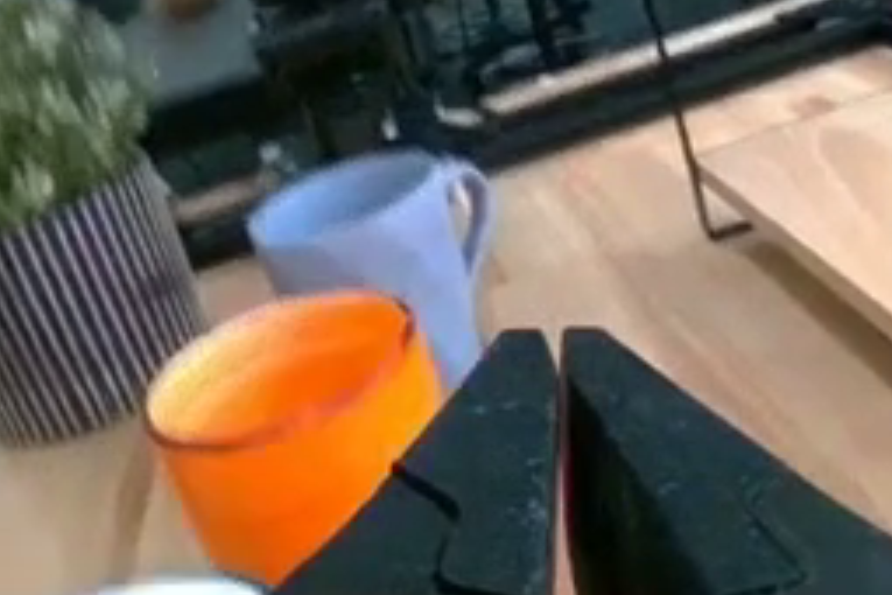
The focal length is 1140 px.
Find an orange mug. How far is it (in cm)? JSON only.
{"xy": [288, 477], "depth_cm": 31.2}
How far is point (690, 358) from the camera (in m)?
0.478
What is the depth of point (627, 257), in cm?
58.7
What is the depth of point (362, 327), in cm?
37.5
